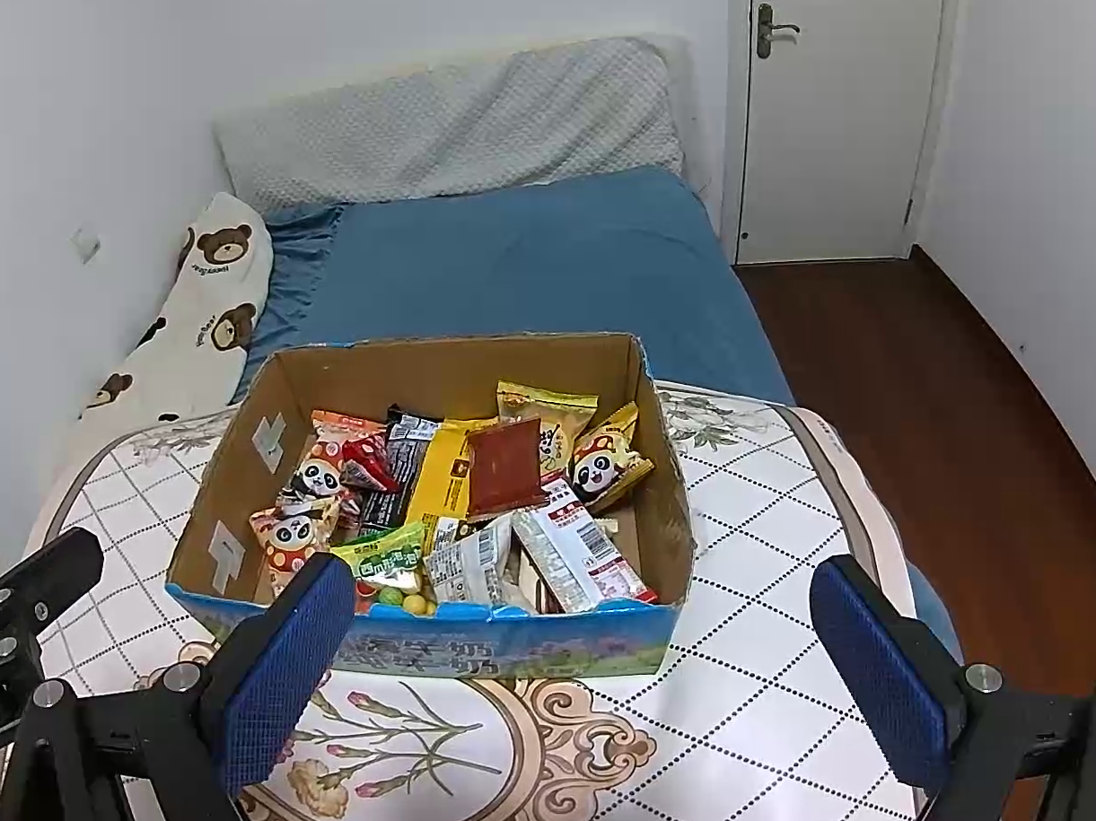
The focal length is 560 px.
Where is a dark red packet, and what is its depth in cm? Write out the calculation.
Location: (502, 452)
Edge pixels: (469, 472), (539, 464)
Apparent span = √((539 − 469)² + (472 − 464)²) = 70 px
Physical span ≈ 5.6 cm
Depth = focal length × physical span / apparent span = 560 × 5.6 / 70 = 44.8 cm
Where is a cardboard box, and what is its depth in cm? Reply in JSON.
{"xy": [217, 577], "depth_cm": 32.7}
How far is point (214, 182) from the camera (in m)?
1.39
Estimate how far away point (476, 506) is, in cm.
40.6
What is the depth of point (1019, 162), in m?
1.24
